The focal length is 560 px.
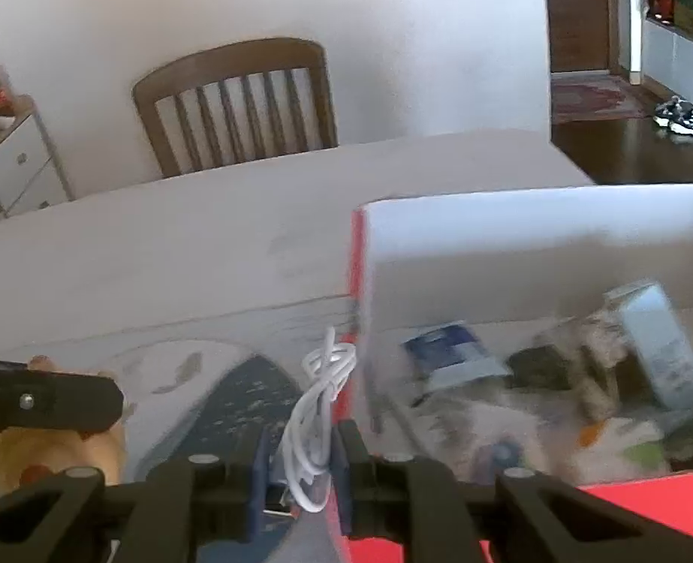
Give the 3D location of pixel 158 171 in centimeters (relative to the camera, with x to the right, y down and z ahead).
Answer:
(-48.4, -28.9, 137.7)

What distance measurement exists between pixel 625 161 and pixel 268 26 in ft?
5.384

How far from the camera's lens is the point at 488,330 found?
16.05 inches

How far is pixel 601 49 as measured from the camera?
280.2 cm

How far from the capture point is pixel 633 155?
2.142 m

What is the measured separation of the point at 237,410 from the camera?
386 millimetres

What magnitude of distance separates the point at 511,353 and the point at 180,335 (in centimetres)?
27.1

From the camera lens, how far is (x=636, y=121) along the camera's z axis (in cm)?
239.2

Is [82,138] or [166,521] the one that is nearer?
[166,521]

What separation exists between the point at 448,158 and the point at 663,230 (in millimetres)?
325

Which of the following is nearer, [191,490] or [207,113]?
[191,490]

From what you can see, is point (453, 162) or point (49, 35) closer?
point (453, 162)

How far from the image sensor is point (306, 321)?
45.1 centimetres

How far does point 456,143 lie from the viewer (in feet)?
2.185

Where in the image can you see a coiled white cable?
(314, 422)

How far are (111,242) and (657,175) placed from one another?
6.924 ft

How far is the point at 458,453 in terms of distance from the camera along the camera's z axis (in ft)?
0.905

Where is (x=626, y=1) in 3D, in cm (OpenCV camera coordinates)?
(154.6, -152.6, 249.9)

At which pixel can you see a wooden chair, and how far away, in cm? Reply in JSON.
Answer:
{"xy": [239, 99], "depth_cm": 128.6}
